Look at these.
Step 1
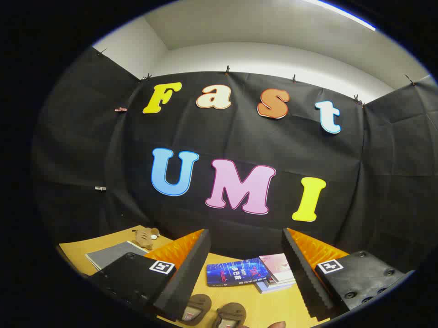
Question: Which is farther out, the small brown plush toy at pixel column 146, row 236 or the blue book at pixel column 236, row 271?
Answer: the small brown plush toy

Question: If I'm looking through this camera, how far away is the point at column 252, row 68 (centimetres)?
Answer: 96.0 cm

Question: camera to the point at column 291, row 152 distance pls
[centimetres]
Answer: 77.8 cm

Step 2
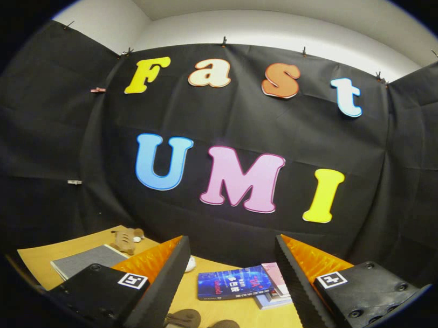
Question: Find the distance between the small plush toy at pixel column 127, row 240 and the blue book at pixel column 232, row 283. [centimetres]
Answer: 54.0 cm

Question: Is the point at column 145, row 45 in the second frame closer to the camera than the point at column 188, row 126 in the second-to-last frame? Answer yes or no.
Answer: no

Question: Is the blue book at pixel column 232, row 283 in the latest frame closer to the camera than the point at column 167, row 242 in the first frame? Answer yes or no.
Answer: yes

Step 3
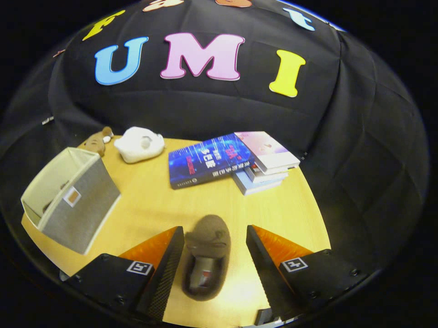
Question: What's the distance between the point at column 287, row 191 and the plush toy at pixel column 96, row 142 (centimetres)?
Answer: 84.8 cm

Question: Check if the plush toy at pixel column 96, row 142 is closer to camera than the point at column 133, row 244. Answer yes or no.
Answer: no

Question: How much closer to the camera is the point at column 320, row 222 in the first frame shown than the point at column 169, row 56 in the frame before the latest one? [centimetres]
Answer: 28.7 cm

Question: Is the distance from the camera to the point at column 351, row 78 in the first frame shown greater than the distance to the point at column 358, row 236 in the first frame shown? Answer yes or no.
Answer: yes

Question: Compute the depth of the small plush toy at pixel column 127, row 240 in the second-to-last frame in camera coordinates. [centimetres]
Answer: 70.5 cm

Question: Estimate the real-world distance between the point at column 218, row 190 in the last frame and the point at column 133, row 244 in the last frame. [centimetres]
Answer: 30.3 cm

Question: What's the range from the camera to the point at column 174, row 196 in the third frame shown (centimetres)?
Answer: 41.1 cm

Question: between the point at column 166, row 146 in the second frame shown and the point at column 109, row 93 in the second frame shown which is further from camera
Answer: the point at column 109, row 93 in the second frame shown

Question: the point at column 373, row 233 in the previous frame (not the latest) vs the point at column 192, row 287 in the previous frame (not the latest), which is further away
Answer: the point at column 373, row 233 in the previous frame (not the latest)

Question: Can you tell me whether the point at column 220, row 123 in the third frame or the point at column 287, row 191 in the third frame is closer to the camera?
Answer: the point at column 287, row 191 in the third frame

